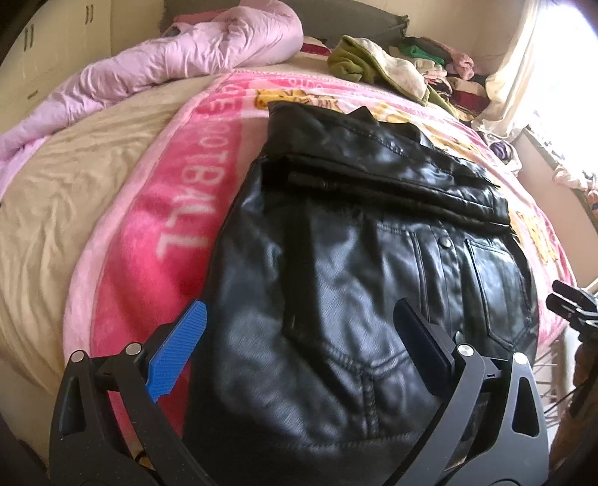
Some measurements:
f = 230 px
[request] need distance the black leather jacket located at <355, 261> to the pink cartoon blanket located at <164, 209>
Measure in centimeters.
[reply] 18.8
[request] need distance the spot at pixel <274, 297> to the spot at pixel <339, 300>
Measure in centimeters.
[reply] 4.6
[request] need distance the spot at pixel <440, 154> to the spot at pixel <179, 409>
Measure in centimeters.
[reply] 47.2
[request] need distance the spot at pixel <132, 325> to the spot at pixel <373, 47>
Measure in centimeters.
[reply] 118.4
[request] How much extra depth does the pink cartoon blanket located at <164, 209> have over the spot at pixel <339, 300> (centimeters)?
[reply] 4.1
